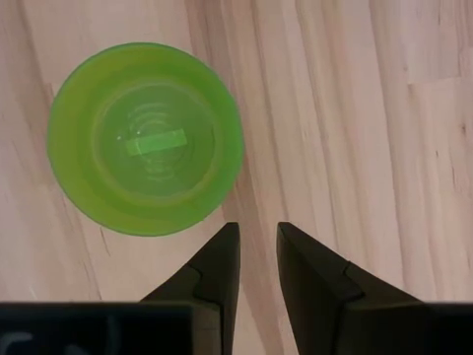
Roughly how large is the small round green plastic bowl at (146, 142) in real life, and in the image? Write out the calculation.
Real size ~ 12.8 cm
Edge pixels: (47, 140), (241, 140)
Size in pixels = 241 - 47 = 194 px
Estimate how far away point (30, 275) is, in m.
0.252
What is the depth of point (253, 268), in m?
0.268
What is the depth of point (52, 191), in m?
0.246
